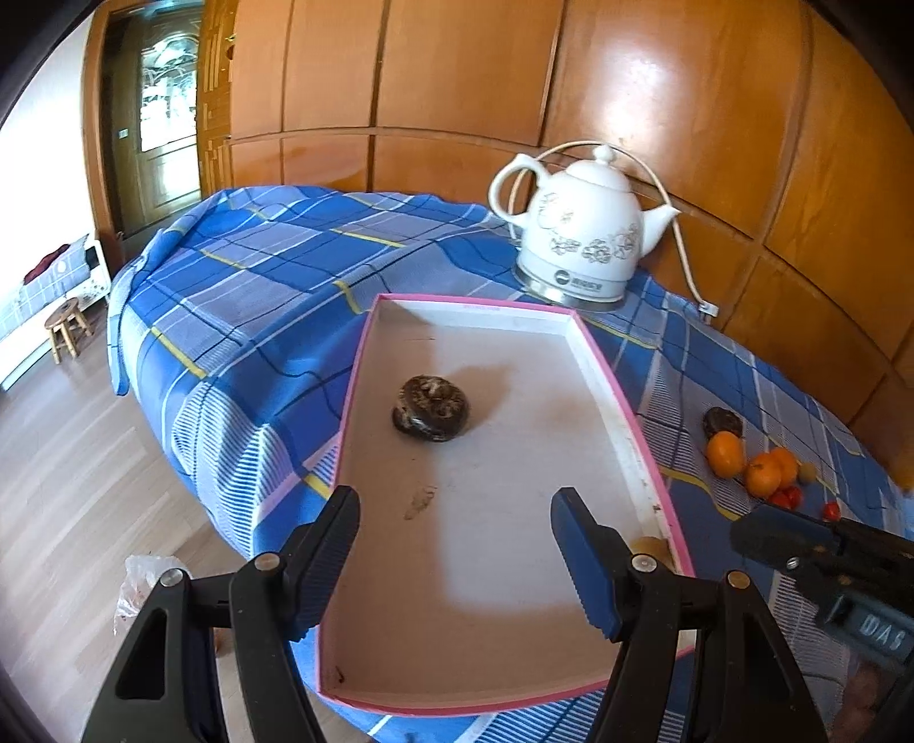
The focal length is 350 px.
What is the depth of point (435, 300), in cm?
30.5
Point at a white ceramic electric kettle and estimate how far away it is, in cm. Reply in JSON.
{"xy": [588, 233], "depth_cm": 32.8}
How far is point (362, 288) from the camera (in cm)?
33.4
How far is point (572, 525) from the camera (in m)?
0.093
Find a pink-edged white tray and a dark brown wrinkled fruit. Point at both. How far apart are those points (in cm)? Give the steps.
Pink-edged white tray: at (455, 610), depth ≈ 15.1 cm
Dark brown wrinkled fruit: at (433, 408), depth ≈ 21.5 cm
Difference across the image ≈ 9.9 cm
Depth difference = 21.5 - 15.1 = 6.4 cm
Straight-line distance = √(difference across the image² + depth difference²) = √(9.9² + 6.4²) = 11.8 cm
